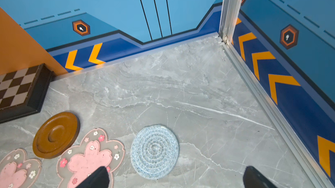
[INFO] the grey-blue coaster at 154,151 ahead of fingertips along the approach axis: 15.5 cm
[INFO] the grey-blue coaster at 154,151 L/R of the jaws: Left
